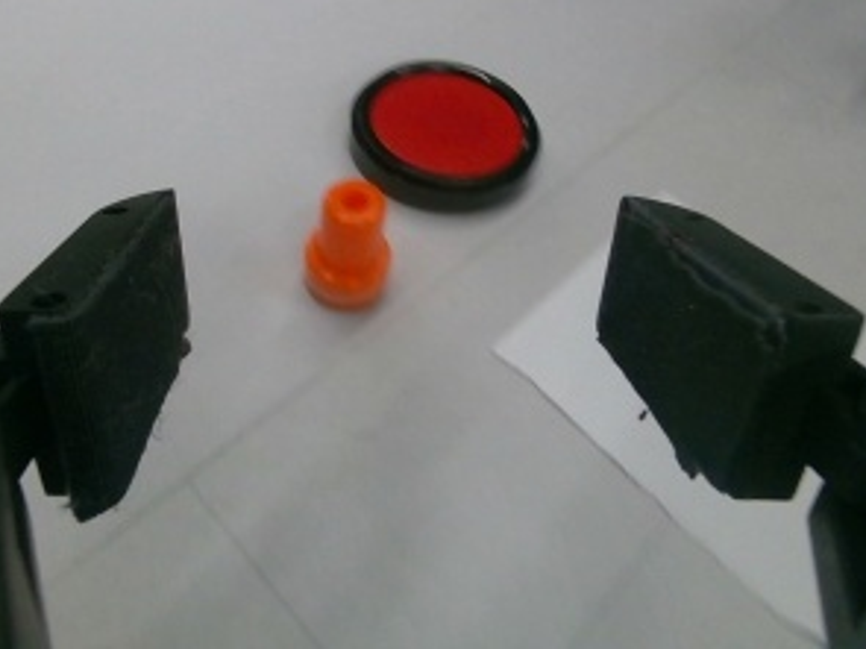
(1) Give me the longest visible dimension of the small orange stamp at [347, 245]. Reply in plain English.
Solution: Somewhere around 3.8 centimetres.
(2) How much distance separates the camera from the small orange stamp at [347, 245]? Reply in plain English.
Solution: I'd estimate 18.1 centimetres.
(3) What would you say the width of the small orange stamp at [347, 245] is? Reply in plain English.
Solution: roughly 2.4 centimetres
